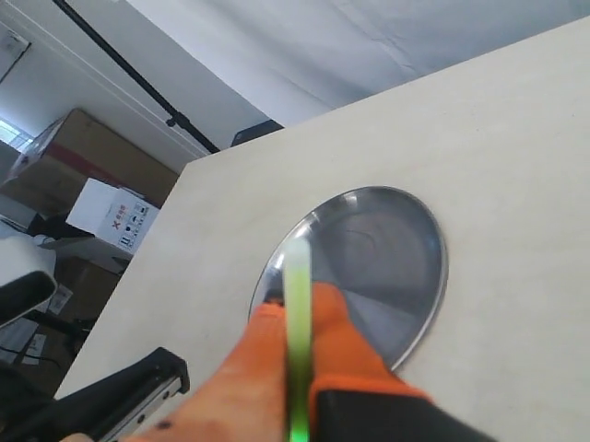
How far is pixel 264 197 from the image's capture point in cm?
68.8

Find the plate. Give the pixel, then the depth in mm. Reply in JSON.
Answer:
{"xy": [406, 249], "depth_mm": 447}

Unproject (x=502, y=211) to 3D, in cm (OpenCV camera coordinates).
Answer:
(18.9, 1.0, 41.5)

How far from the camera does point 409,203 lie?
1.563 ft

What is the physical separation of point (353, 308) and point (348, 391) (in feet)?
1.26

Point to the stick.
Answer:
(296, 305)

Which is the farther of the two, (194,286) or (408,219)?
(194,286)

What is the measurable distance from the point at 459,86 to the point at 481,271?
0.853ft

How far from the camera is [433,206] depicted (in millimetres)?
466

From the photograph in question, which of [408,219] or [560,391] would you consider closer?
[560,391]

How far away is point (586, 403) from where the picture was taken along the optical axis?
296 mm

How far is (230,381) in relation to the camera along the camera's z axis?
0.245ft

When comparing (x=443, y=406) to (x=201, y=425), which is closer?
(x=201, y=425)

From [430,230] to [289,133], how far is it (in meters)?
0.37

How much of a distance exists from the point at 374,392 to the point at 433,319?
1.134 ft

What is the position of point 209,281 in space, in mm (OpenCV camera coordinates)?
(-119, 115, 646)

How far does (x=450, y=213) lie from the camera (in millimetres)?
448

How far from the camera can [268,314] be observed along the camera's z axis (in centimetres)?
10.0

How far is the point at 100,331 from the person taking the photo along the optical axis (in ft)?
2.50
